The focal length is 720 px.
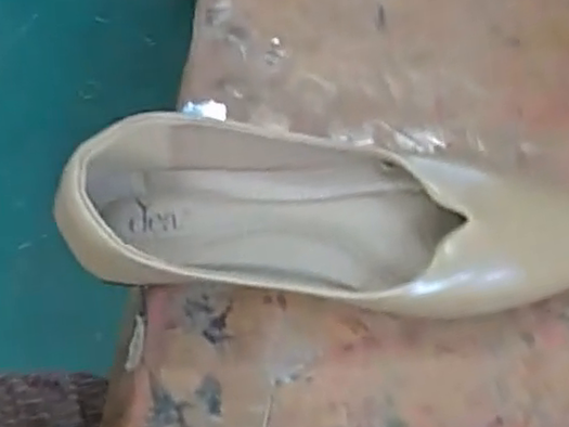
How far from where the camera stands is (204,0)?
436 mm

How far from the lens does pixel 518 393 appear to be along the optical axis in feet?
1.087

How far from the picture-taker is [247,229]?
14.41 inches

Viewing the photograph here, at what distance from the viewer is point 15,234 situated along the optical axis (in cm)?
119.5

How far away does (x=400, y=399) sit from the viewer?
33.6cm

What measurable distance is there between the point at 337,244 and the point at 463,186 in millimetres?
68

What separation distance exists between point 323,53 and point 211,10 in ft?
0.239

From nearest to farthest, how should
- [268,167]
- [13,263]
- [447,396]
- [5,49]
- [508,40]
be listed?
[447,396] < [268,167] < [508,40] < [13,263] < [5,49]

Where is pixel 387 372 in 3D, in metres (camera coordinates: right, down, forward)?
(0.049, 0.076, 0.342)

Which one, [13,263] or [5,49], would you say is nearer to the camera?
[13,263]

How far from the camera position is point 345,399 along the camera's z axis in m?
0.339

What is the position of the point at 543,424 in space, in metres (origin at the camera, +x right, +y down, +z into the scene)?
(0.119, 0.097, 0.325)

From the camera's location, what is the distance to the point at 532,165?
1.247 feet

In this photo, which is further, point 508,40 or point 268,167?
point 508,40

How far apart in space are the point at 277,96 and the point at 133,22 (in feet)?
3.213

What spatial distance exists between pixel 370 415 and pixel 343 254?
0.257ft

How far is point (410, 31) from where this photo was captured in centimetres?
42.2

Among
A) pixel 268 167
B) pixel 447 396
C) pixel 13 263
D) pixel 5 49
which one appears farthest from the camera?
pixel 5 49

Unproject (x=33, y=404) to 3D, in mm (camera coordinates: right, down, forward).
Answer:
(-145, 111, 424)

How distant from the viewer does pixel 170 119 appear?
345 mm

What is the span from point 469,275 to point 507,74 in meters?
0.135

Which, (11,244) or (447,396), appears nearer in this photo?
(447,396)

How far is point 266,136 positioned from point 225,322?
9.3 cm
